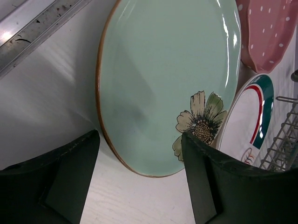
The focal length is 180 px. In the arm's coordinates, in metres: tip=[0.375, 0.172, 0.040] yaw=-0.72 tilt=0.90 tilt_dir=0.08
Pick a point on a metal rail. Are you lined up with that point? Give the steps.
Metal rail: at (32, 32)
Spot straight below the gripper: (122, 126)
Gap right in the image ≈ -0.061 m
Gap up in the image ≈ 0.074 m
Image right, in the arm's axes = (cos(yaw), sin(yaw)) = (cos(-0.72), sin(-0.72)) = (0.752, -0.659)
Image up, in the arm's axes = (-sin(yaw), cos(yaw)) = (0.659, 0.752)
Move = gap right * image right + gap up * image up = -0.061 * (0.752, -0.659) + 0.074 * (0.659, 0.752) = (0.003, 0.096) m
Goal = tip + move = (0.375, 0.172) + (0.003, 0.096) = (0.378, 0.268) m
Length of the move = sqrt(0.003^2 + 0.096^2) = 0.096 m
Lined up (within 0.02 m)? 0.096 >= 0.02, so no
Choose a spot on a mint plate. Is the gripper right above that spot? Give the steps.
Mint plate: at (163, 79)
Spot straight below the gripper: (122, 126)
Gap right in the image ≈ 0.049 m
Gap up in the image ≈ 0.039 m
Image right, in the arm's axes = (cos(yaw), sin(yaw)) = (cos(-0.72), sin(-0.72)) = (0.752, -0.659)
Image up, in the arm's axes = (-sin(yaw), cos(yaw)) = (0.659, 0.752)
Move = gap right * image right + gap up * image up = 0.049 * (0.752, -0.659) + 0.039 * (0.659, 0.752) = (0.063, -0.003) m
Goal = tip + move = (0.375, 0.172) + (0.063, -0.003) = (0.438, 0.169) m
Length of the move = sqrt(0.063^2 + (-0.003)^2) = 0.063 m
Lined up (within 0.02 m)? 0.063 >= 0.02, so no
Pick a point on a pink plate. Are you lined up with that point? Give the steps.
Pink plate: at (267, 32)
Spot straight below the gripper: (122, 126)
Gap right in the image ≈ 0.273 m
Gap up in the image ≈ 0.101 m
Image right, in the arm's axes = (cos(yaw), sin(yaw)) = (cos(-0.72), sin(-0.72)) = (0.752, -0.659)
Image up, in the arm's axes = (-sin(yaw), cos(yaw)) = (0.659, 0.752)
Move = gap right * image right + gap up * image up = 0.273 * (0.752, -0.659) + 0.101 * (0.659, 0.752) = (0.272, -0.104) m
Goal = tip + move = (0.375, 0.172) + (0.272, -0.104) = (0.647, 0.068) m
Length of the move = sqrt(0.272^2 + (-0.104)^2) = 0.291 m
Lined up (within 0.02 m)? 0.291 >= 0.02, so no
